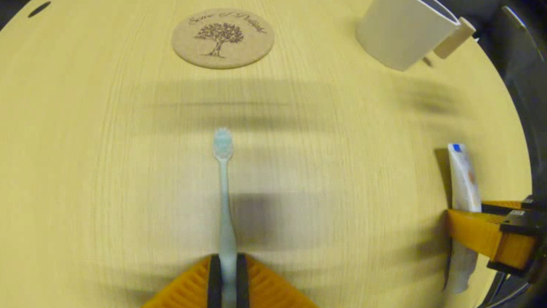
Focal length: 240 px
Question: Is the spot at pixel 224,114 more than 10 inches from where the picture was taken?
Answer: no

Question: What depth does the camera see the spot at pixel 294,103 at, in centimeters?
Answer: 16.8 centimeters, roughly.

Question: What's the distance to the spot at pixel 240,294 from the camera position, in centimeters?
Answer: Roughly 9.1 centimeters from the viewpoint.

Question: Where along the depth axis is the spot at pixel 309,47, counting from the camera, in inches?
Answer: Its depth is about 7.5 inches.

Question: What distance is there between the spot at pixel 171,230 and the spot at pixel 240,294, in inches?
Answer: Straight line: 2.6 inches.

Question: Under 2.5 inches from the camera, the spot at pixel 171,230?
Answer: no

